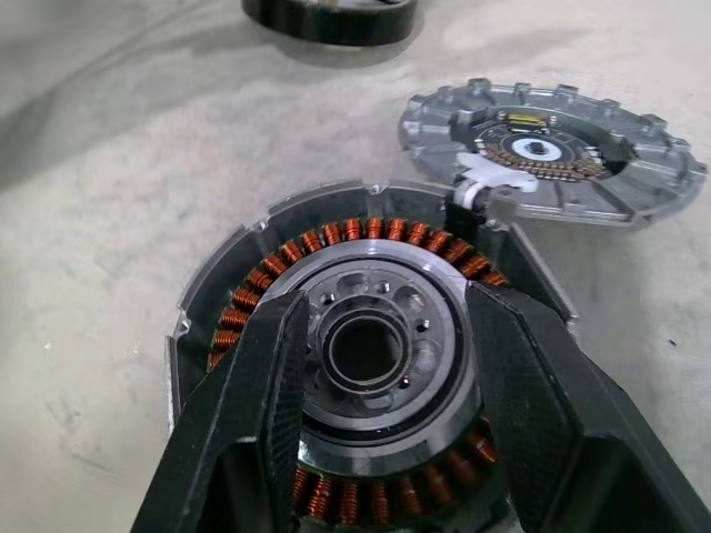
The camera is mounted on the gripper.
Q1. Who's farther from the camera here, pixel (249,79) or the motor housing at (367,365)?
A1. pixel (249,79)

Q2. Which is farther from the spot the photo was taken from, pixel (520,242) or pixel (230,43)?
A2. pixel (230,43)

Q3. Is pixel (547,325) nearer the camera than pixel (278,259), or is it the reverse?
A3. pixel (547,325)

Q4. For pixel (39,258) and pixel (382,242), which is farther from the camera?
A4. pixel (39,258)

